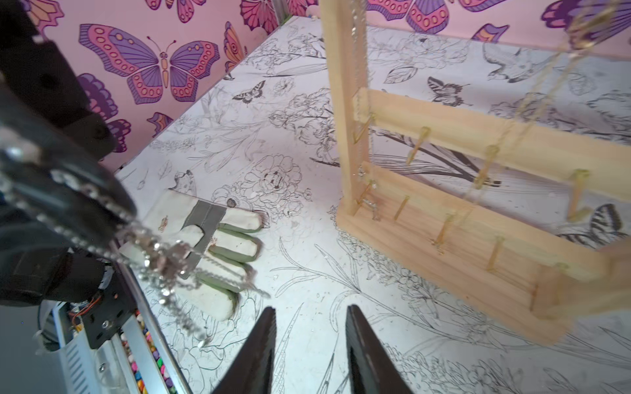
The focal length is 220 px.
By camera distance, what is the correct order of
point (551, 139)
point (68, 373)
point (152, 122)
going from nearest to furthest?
point (551, 139) < point (68, 373) < point (152, 122)

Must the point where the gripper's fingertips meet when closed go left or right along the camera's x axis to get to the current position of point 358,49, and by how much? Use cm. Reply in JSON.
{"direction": "right", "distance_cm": 3.3}

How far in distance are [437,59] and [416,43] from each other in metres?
0.07

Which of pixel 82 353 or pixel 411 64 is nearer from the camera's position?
pixel 82 353

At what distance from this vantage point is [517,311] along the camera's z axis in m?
0.22

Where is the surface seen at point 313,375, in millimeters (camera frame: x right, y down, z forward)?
(4, 189, 246)

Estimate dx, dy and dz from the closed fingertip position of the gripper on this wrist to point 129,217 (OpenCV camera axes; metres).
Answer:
(-0.047, -0.045, -0.038)

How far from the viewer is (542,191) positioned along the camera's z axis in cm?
27.6

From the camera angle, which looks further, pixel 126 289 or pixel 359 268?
pixel 126 289

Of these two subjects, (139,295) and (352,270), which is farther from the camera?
(139,295)

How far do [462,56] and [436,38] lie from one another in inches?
3.07

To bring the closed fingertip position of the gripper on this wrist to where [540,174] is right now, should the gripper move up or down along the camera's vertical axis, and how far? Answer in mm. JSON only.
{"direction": "up", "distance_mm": 61}

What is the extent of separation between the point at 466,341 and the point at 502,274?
0.08 meters

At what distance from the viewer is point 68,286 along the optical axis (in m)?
0.32

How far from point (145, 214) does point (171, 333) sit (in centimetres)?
22.7

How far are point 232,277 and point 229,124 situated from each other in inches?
12.87

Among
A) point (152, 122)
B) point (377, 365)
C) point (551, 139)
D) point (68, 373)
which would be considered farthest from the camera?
point (152, 122)

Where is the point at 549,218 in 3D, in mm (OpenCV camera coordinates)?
(283, 28, 260)

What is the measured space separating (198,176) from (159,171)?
0.11 metres

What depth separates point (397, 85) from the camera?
0.43 meters

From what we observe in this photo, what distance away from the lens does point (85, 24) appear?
447 mm

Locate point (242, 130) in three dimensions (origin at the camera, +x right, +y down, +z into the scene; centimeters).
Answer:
(-14.7, -12.7, 48.1)

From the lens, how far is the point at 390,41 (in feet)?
1.64

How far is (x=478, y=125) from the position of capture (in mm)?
138

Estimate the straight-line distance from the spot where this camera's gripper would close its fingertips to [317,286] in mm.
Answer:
205

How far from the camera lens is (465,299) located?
0.23 m

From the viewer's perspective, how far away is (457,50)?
43.3 cm
